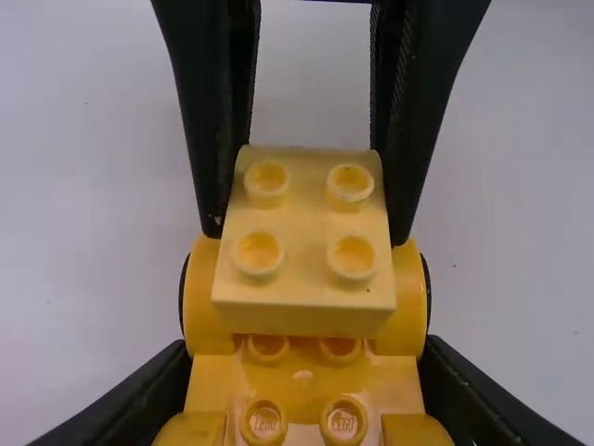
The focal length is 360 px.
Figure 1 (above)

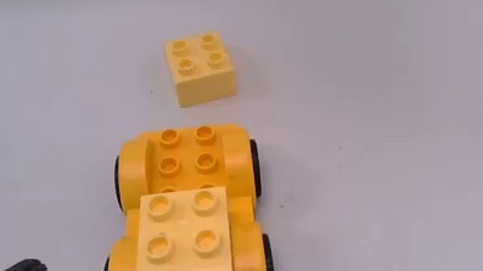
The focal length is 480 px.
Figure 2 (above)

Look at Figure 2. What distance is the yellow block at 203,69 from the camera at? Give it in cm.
Roughly 25.4 centimetres.

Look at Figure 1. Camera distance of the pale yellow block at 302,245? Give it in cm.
The depth is 7.0 centimetres.

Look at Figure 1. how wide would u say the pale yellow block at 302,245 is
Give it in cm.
Roughly 3.3 centimetres.

